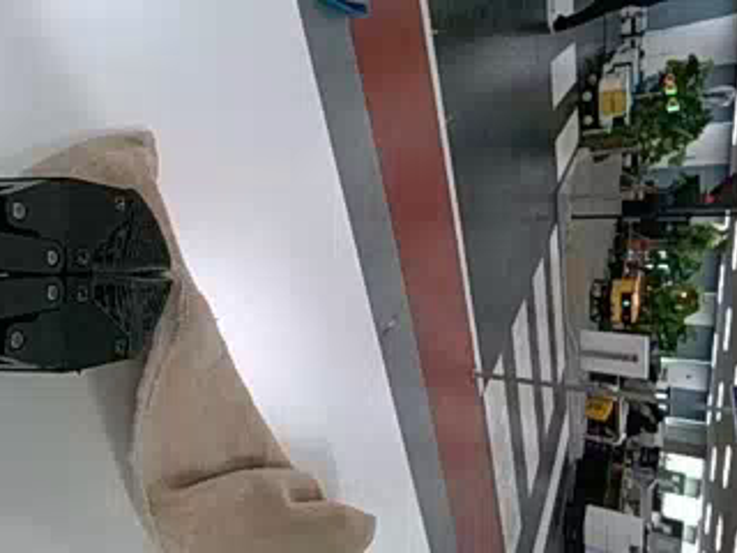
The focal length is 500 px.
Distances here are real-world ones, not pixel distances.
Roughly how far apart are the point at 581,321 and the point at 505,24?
5.584 m

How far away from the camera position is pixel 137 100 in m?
0.392

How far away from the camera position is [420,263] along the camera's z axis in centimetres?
284.7

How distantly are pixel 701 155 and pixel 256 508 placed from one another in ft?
42.600

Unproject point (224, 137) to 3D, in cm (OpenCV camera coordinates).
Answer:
(-14.0, -13.5, 47.3)

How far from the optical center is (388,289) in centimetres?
251.3

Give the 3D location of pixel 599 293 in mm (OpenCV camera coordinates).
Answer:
(4025, 302, 8967)

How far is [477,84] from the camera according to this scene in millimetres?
3657

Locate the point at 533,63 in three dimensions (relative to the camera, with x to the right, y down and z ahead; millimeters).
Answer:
(1676, -2185, 5193)

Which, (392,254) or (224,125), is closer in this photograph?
(224,125)

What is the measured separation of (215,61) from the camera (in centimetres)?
45.8

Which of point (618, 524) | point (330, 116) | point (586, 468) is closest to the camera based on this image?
point (330, 116)

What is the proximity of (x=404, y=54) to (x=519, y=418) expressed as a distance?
3.771 meters

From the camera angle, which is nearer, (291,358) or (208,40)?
(208,40)

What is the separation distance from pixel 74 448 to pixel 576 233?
8.090 meters

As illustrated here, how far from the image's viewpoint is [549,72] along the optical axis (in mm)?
5983

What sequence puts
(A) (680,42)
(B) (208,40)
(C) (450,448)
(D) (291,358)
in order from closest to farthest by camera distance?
(B) (208,40)
(D) (291,358)
(C) (450,448)
(A) (680,42)

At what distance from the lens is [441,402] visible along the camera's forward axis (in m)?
3.194

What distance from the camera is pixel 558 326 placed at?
6622mm

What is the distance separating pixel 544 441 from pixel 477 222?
368.0cm

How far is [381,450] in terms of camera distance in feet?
2.525

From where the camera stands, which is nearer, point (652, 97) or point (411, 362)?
point (411, 362)

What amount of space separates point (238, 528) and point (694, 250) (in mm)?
12144
